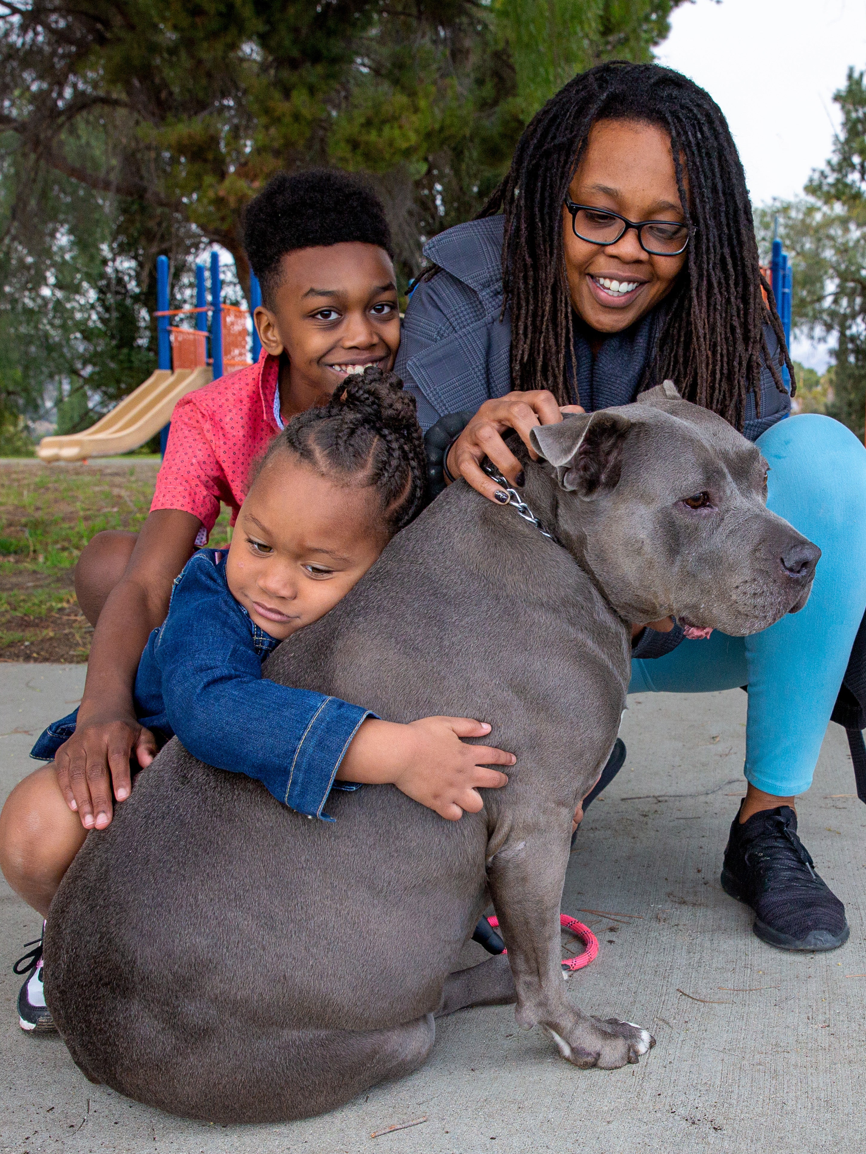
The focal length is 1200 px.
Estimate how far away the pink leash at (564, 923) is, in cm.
276.9
